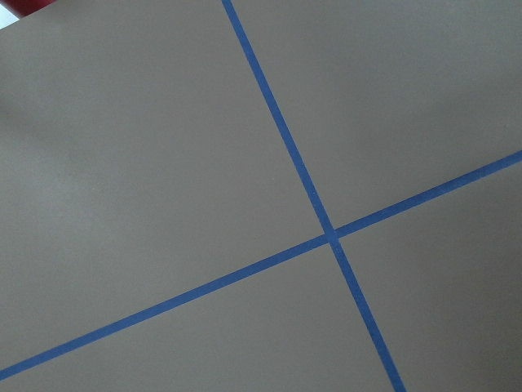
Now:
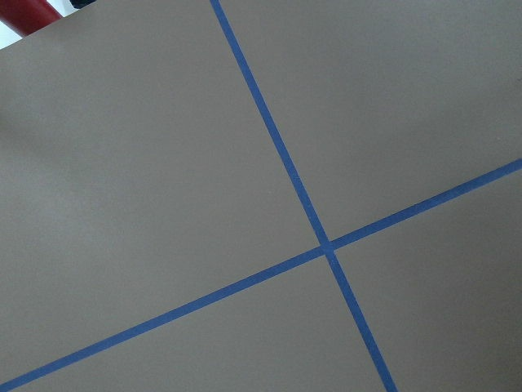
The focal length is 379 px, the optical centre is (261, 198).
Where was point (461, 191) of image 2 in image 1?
[469, 179]
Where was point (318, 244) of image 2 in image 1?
[322, 232]
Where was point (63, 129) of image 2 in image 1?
[62, 112]
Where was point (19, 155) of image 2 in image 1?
[16, 139]
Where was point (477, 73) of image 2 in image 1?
[488, 59]
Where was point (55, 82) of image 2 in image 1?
[54, 65]
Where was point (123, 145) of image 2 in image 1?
[123, 130]
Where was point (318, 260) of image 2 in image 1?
[322, 248]
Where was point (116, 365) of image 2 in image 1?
[115, 353]
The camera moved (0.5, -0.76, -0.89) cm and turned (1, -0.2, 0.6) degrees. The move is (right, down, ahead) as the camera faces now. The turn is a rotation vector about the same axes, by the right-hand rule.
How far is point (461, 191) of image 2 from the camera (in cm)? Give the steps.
Match in image 1: (469, 179)
Lens distortion: small
Corrected for the turn = (469, 179) rotated by (-1, 0.2, -0.6) degrees = (470, 183)
Parallax in x = 470 - 461 = 9 px, too small to triangulate
Depth ≈ 38.9 cm
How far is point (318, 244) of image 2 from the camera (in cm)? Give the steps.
Match in image 1: (322, 232)
Lens distortion: small
Corrected for the turn = (322, 232) rotated by (-1, 0.2, -0.6) degrees = (324, 238)
Parallax in x = 324 - 318 = 6 px, too small to triangulate
Depth ≈ 39.9 cm
